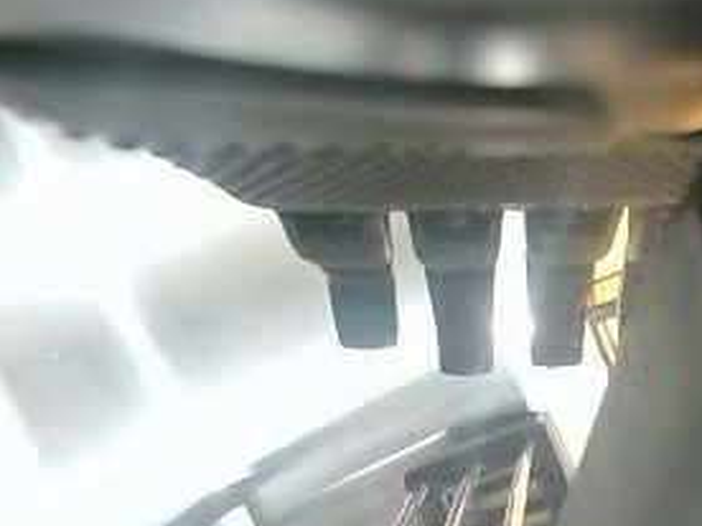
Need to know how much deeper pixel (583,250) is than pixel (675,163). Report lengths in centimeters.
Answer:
4.4 cm.
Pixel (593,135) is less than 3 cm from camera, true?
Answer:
No.
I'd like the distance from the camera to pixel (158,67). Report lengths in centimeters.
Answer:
6.4 cm.
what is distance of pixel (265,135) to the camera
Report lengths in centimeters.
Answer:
6.9 cm.
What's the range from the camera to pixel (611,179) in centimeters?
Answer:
8.2 cm.
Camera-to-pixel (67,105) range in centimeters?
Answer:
6.9 cm.
